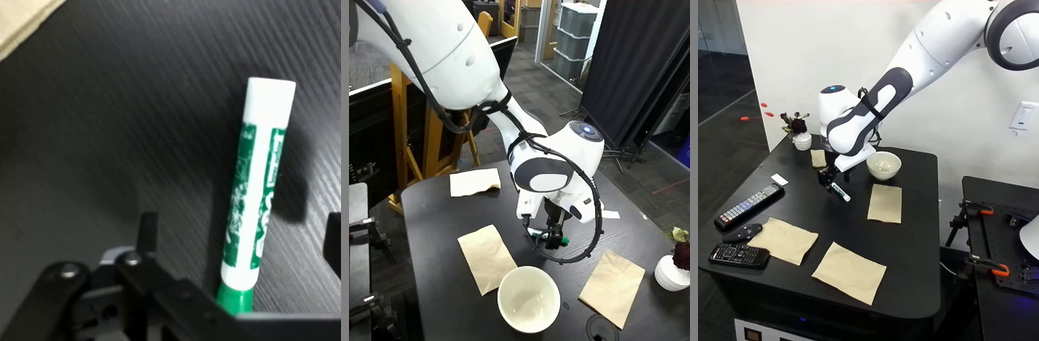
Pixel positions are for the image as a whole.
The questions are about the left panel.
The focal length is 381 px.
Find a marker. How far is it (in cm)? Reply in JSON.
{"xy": [253, 177], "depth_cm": 15.4}
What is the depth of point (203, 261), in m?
0.183
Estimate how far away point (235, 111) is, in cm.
16.1
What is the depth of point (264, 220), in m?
0.162
